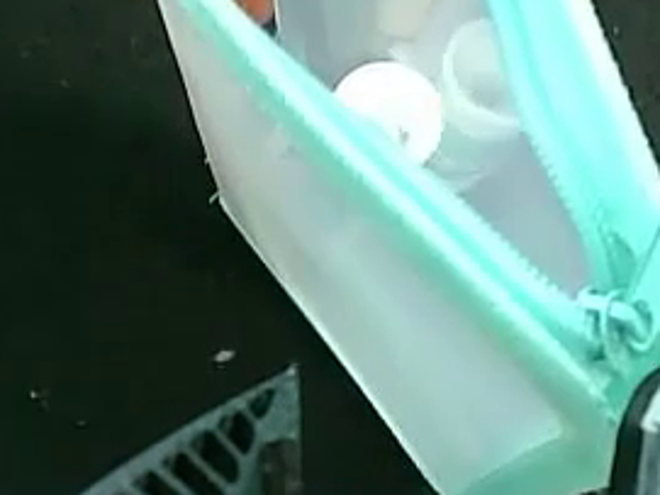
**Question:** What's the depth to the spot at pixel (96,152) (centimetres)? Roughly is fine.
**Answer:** It's roughly 33cm from the lens.

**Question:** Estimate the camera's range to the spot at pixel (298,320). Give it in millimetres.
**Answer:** Around 325mm.

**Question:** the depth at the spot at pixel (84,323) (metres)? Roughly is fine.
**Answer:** Roughly 0.32m.

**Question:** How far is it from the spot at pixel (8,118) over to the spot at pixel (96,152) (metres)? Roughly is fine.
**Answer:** My estimate is 0.03m.

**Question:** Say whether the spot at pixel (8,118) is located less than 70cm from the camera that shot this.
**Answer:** Yes.

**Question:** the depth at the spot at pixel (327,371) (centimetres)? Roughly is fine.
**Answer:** I'd estimate 32cm.

